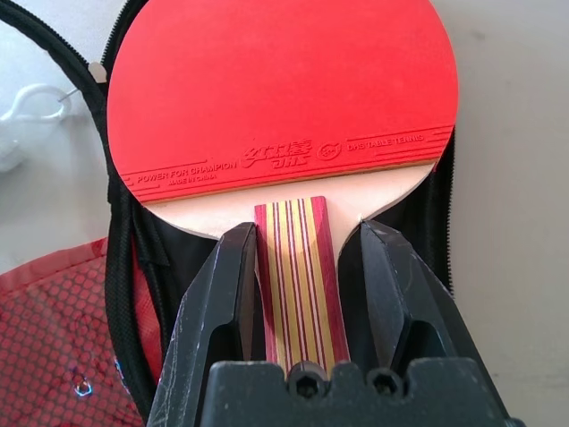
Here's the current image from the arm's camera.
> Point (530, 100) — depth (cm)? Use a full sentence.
The range from the camera to point (530, 100) is 18.5 centimetres.
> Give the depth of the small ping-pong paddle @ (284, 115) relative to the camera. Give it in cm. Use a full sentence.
Relative to the camera, the small ping-pong paddle @ (284, 115) sits at a depth of 14.7 centimetres.
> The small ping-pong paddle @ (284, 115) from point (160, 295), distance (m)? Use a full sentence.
A string stretched from the small ping-pong paddle @ (284, 115) to point (160, 295) would measure 0.101 metres.
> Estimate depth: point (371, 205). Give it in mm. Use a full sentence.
The camera is separated from point (371, 205) by 133 millimetres.
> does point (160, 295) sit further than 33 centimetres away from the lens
no
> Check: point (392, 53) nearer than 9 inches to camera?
yes
